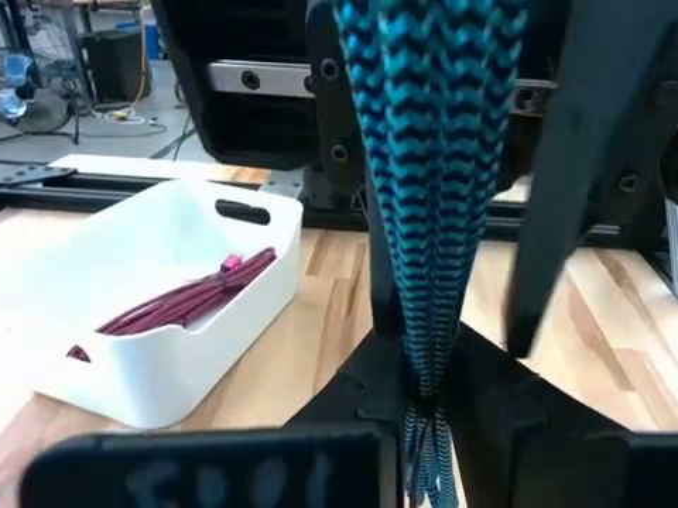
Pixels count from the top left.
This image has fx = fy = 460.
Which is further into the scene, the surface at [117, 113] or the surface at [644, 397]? the surface at [117, 113]
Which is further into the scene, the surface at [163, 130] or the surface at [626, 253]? the surface at [163, 130]
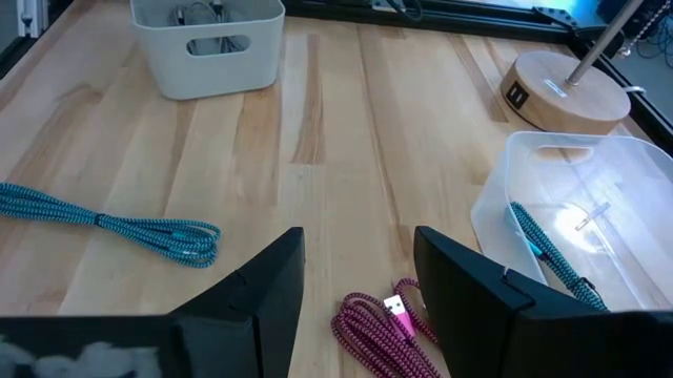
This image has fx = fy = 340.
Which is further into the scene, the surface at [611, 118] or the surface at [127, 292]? the surface at [611, 118]
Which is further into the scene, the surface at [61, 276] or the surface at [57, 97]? the surface at [57, 97]
